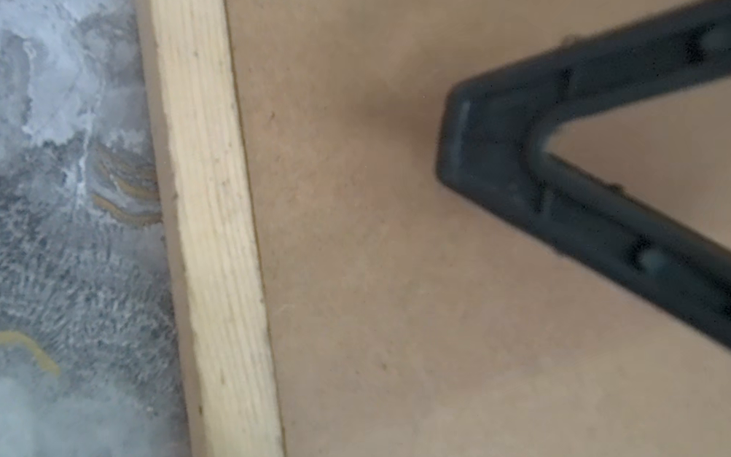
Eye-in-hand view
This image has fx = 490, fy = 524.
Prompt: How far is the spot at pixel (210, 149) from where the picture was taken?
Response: 3.4 inches

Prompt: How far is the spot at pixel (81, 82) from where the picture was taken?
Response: 3.8 inches

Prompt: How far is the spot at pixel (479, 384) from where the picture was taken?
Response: 4.8 inches

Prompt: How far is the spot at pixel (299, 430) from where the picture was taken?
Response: 3.9 inches

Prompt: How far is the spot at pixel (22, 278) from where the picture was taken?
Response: 3.3 inches

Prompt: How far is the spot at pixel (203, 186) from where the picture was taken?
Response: 3.4 inches

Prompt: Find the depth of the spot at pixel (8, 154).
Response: 3.4 inches

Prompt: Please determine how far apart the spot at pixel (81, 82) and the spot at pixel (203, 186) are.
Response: 1.5 inches

